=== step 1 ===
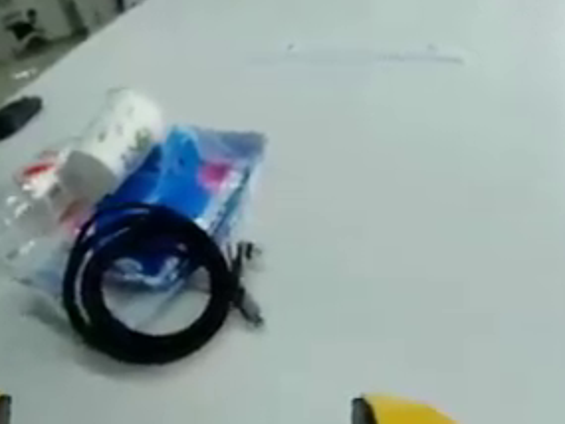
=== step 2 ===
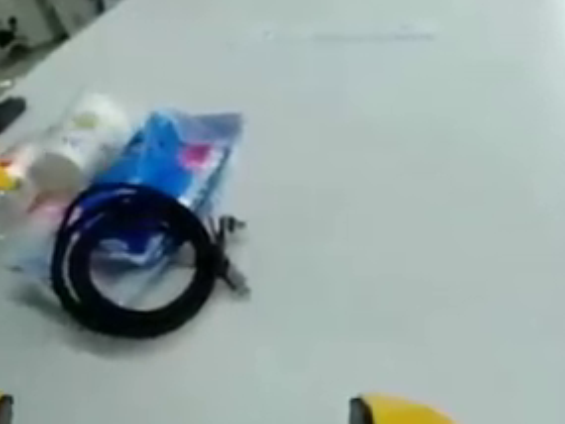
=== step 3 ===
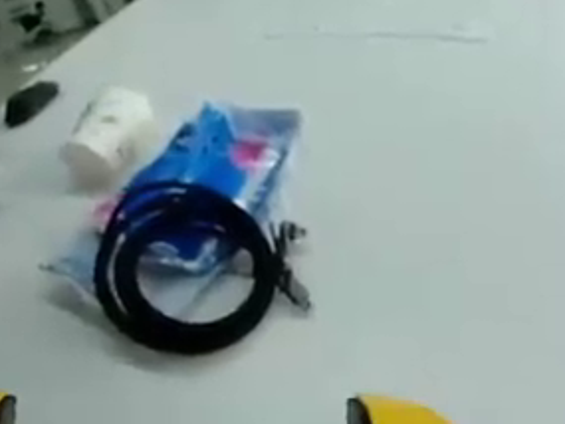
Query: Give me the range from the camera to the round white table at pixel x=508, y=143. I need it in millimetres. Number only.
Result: 318
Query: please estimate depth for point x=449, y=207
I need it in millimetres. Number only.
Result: 283
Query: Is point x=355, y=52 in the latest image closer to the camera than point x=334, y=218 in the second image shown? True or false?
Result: False.
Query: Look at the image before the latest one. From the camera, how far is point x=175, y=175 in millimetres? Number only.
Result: 323
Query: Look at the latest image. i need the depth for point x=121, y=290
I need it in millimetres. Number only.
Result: 226
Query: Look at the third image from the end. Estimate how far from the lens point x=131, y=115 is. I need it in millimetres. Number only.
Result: 336
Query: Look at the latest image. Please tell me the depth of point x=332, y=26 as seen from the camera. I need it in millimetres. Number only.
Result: 540
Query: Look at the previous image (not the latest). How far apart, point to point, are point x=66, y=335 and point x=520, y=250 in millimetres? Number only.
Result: 312
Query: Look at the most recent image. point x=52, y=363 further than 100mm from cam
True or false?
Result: True.
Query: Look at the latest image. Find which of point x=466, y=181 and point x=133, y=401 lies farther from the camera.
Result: point x=466, y=181
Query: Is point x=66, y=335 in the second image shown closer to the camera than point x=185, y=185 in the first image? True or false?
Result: True.
